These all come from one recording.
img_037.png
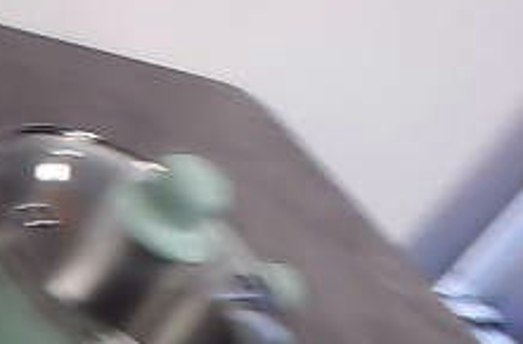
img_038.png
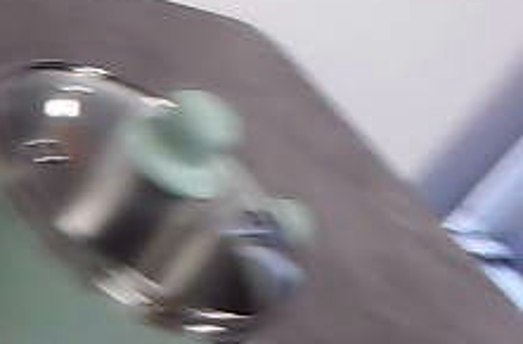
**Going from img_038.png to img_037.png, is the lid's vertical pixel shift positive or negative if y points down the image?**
Positive

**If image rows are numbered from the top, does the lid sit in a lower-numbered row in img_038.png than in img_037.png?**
Yes

